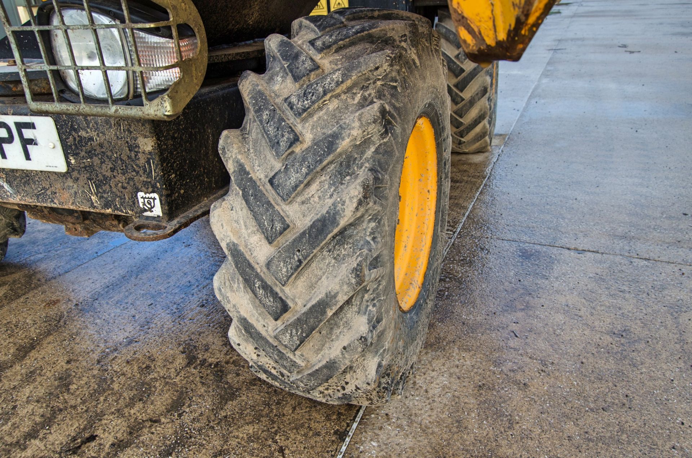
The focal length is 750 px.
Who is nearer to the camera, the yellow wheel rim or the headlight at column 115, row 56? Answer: headlight
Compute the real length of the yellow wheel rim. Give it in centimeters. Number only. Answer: 49
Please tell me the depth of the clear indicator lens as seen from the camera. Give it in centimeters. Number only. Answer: 143
